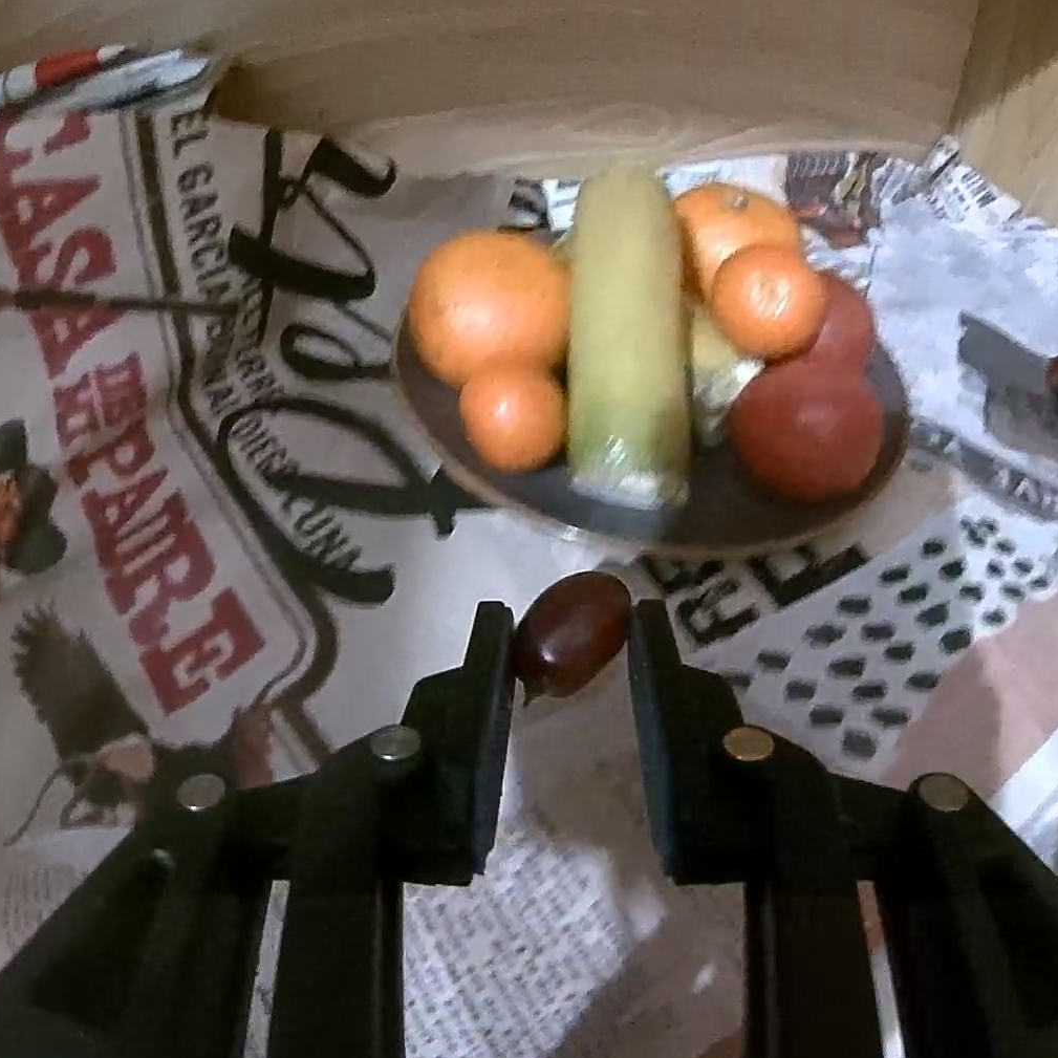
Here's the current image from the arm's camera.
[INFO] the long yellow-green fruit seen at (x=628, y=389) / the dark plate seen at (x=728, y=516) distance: 1.8 in
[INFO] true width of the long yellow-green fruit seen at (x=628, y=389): 1.3 in
